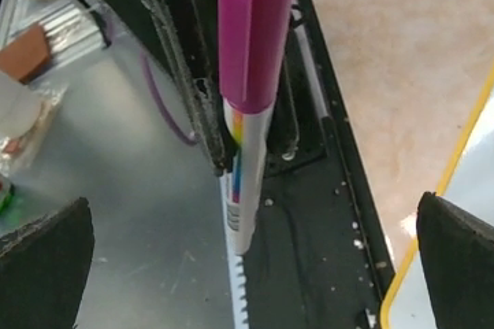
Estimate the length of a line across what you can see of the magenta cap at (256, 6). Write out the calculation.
Real span ≈ 1.1 cm
Edge pixels: (218, 6), (289, 6)
Span in the image = 289 − 218 = 71 px
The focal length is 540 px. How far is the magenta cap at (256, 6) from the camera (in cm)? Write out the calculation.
Distance = focal length × real span / span in the image = 540 × 1.1 / 71 = 8.4 cm
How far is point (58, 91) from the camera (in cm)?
81.6
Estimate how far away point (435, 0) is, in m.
0.57
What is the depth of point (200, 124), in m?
0.12
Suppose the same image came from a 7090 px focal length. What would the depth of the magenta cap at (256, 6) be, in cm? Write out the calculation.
Distance = focal length × real span / span in the image = 7090 × 1.1 / 71 = 109.8 cm
